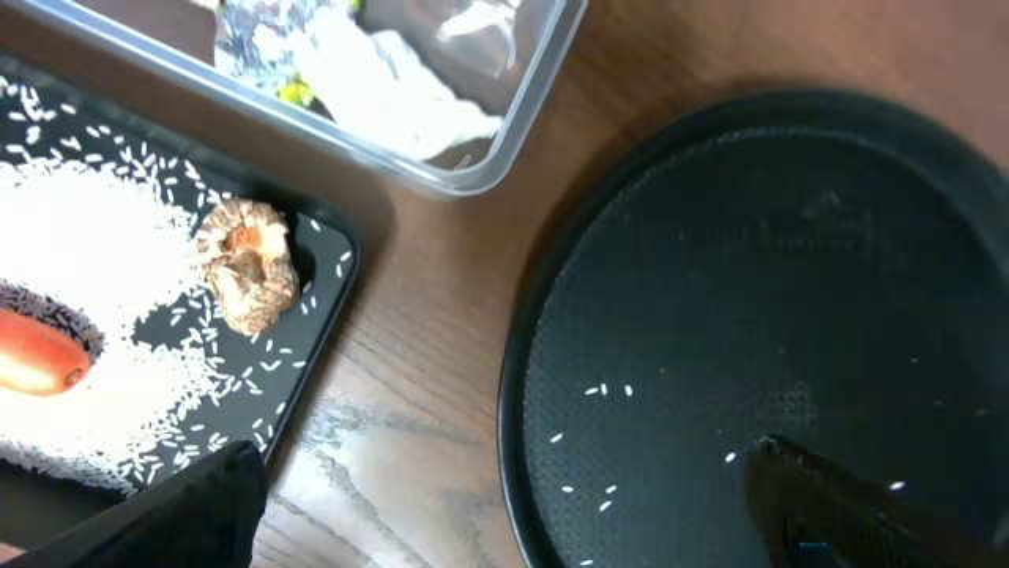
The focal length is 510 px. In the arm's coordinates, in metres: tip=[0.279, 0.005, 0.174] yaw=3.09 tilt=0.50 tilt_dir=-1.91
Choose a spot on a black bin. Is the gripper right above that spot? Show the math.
Black bin: pixel (316, 341)
Where the gripper would land: (454, 353)
Gap right in the picture ≈ -0.070 m
Gap up in the picture ≈ 0.007 m
Picture right, in the arm's axes = (cos(yaw), sin(yaw)) = (cos(3.09), sin(3.09)) = (-0.999, 0.052)
Picture up, in the arm's axes = (-sin(yaw), cos(yaw)) = (-0.052, -0.999)
Move = gap right × picture right + gap up × picture up = -0.070 × (-0.999, 0.052) + 0.007 × (-0.052, -0.999) = (0.070, -0.011) m
New position = tip + move = (0.279, 0.005) + (0.070, -0.011) = (0.349, -0.006) m
Length of the move = √(0.070² + (-0.011)²) = 0.071 m
Lined up (within 0.02 m)? 0.071 ≥ 0.02, so no
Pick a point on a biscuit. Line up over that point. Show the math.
Biscuit: pixel (249, 264)
Where the gripper would land: (454, 353)
Gap right in the picture ≈ -0.099 m
Gap up in the picture ≈ 0.045 m
Picture right, in the arm's axes = (cos(yaw), sin(yaw)) = (cos(3.09), sin(3.09)) = (-0.999, 0.052)
Picture up, in the arm's axes = (-sin(yaw), cos(yaw)) = (-0.052, -0.999)
Move = gap right × picture right + gap up × picture up = -0.099 × (-0.999, 0.052) + 0.045 × (-0.052, -0.999) = (0.097, -0.050) m
New position = tip + move = (0.279, 0.005) + (0.097, -0.050) = (0.376, -0.045) m
Length of the move = √(0.097² + (-0.050)²) = 0.109 m
Lined up to begin with (within 0.02 m)? 0.109 ≥ 0.02, so no
